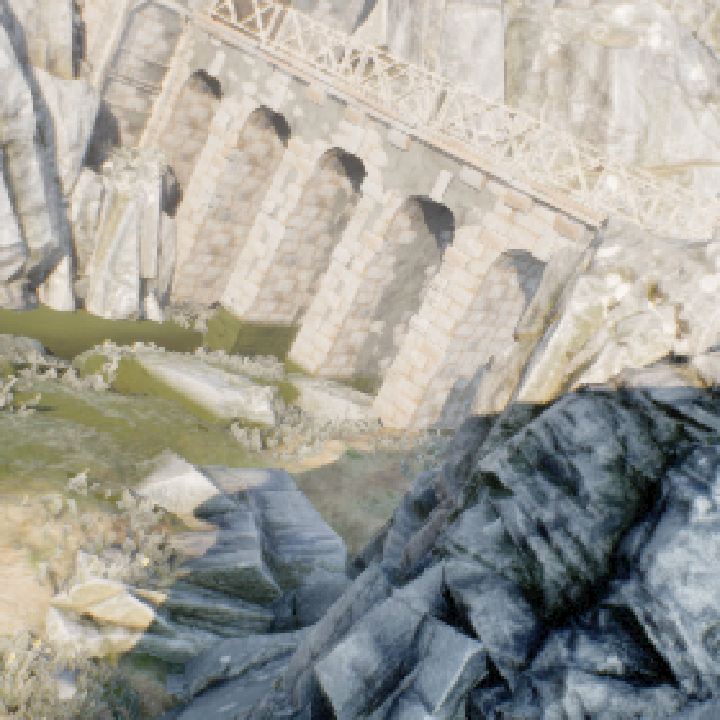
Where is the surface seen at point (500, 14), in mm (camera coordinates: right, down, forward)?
(5849, -14330, 32967)

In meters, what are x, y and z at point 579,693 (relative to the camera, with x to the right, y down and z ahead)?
(1.34, 1.99, 5.01)

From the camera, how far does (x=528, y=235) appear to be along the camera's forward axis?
18.2m

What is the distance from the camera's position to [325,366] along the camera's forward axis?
21.7 meters

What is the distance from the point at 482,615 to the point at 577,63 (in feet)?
109

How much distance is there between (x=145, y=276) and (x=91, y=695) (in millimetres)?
15413

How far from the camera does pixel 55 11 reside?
72.3 feet

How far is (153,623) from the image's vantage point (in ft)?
36.8

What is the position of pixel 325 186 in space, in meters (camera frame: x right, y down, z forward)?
(-0.90, -4.85, 22.56)

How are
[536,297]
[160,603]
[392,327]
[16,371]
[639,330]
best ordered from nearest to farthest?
[639,330] < [536,297] < [160,603] < [16,371] < [392,327]

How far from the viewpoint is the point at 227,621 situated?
1167cm

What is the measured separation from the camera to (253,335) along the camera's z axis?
23802mm

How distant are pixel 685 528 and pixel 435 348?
14.2 meters

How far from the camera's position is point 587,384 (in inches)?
284

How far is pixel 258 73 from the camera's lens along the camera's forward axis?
2297cm

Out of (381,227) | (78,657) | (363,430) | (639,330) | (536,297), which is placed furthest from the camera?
(381,227)

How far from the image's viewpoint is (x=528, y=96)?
34570 millimetres

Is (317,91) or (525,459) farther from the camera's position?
(317,91)

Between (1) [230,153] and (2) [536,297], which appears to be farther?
(1) [230,153]

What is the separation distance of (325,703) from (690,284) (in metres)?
4.84

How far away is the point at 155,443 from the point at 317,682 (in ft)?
31.9

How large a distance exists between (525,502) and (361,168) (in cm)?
1801

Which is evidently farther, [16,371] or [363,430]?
[363,430]
